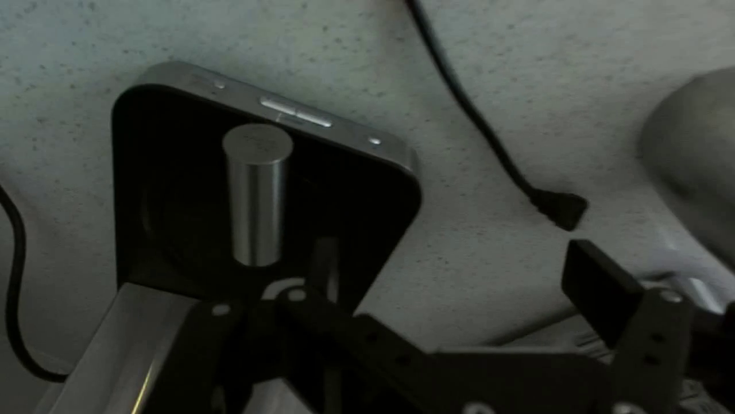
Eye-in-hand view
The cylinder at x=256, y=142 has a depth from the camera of 8 in.
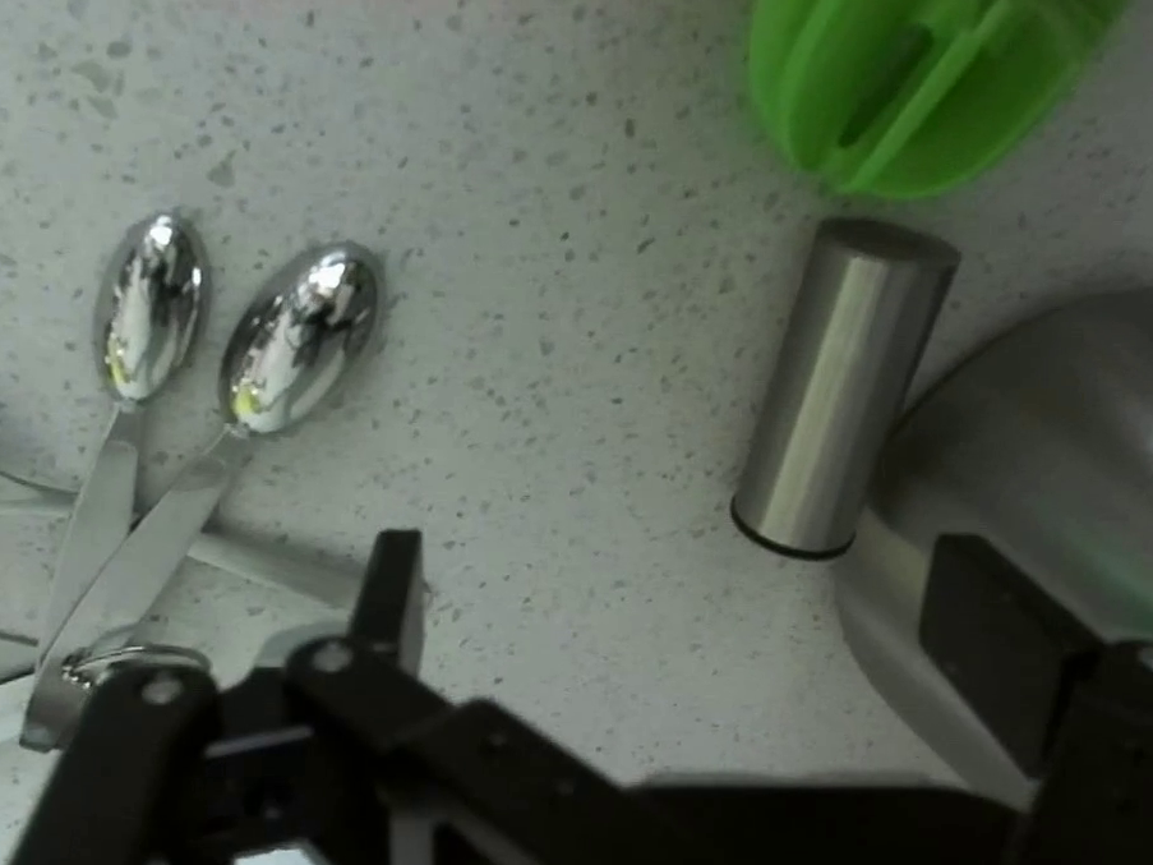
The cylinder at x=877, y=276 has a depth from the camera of 8 in.
